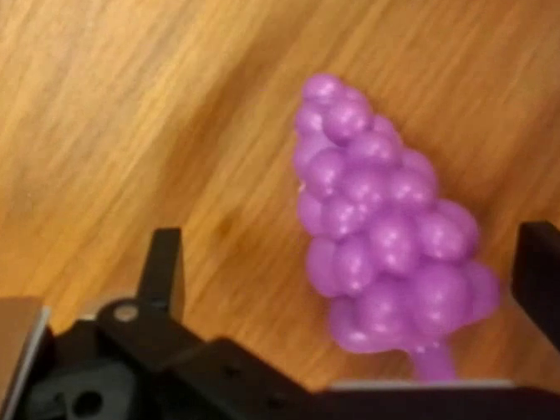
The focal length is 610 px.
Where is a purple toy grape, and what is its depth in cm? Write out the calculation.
Pixel: (399, 279)
Endpoints: (307, 259), (448, 200)
Span in the image = √((448 - 307)² + (259 - 200)²) = 153 px
True span ≈ 3.9 cm
Depth = focal length · true span / span in the image = 610 · 3.9 / 153 = 15.5 cm
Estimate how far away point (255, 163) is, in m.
0.18
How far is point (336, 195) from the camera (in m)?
0.15
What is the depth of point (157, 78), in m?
0.18
